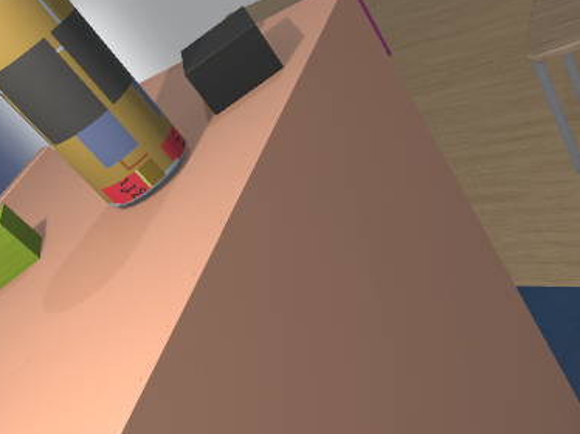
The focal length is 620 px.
range to the can at <45, 61>: 0.28 m.
viewer distance to the point at <557, 372>: 0.60 m.
the block at <0, 247> distance to camera: 0.34 m.
depth at the point at <369, 414>: 0.31 m.
viewer distance to the point at <64, 89>: 0.28 m.
deeper of the point at <543, 36> and the point at <352, 275>: The point at <543, 36>.
